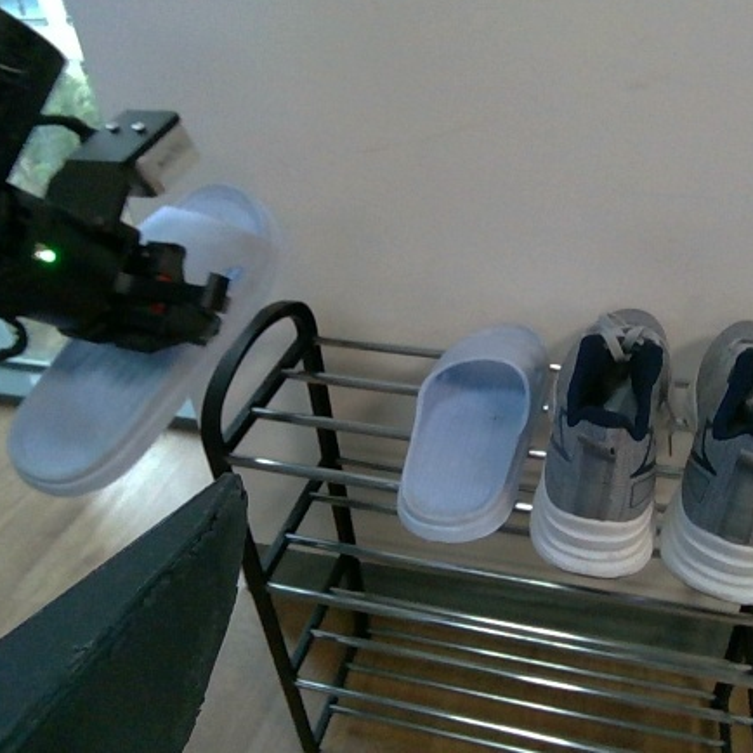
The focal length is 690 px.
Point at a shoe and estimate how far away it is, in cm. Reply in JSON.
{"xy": [594, 497], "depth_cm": 44.8}
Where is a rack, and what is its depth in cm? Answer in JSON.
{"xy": [445, 656], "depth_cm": 93.1}
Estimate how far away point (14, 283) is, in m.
0.298
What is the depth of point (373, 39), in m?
0.540
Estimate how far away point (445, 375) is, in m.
0.577
